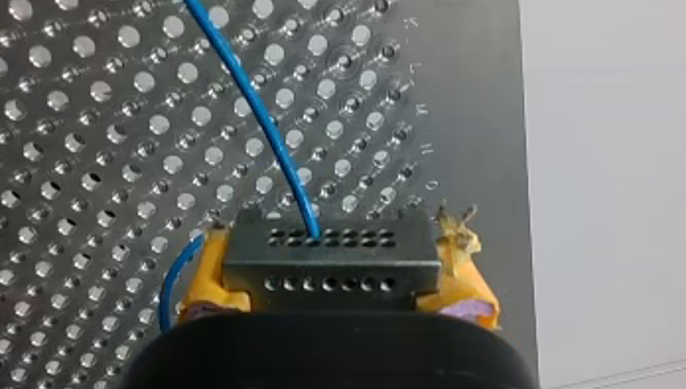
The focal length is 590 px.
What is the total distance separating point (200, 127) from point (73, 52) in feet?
0.221

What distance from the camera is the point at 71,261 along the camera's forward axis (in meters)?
0.305

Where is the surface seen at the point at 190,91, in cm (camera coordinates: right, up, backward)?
(-7.7, 5.1, -30.1)

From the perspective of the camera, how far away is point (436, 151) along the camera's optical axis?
32.6 cm

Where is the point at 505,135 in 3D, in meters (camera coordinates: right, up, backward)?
(0.088, 0.032, -0.327)

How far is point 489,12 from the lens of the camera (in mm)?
301

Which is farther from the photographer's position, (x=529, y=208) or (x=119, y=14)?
(x=529, y=208)

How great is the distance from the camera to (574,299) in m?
0.634

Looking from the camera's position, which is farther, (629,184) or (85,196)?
(629,184)

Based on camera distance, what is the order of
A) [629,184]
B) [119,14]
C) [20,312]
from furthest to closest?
[629,184]
[20,312]
[119,14]

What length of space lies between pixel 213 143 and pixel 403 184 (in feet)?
0.345

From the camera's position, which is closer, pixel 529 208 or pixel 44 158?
pixel 44 158

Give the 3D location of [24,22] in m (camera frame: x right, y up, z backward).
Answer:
(-0.147, 0.079, -0.277)

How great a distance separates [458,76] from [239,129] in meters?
0.117

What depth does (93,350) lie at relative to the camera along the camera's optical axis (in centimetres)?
32.6

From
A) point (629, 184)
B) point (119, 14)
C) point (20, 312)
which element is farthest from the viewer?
point (629, 184)

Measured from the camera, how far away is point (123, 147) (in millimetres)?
303

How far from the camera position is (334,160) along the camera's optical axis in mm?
322

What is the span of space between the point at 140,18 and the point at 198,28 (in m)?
0.027

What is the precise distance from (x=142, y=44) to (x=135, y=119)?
0.121 ft

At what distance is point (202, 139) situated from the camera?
311 millimetres

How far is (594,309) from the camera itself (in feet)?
2.107

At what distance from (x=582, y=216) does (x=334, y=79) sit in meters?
0.388
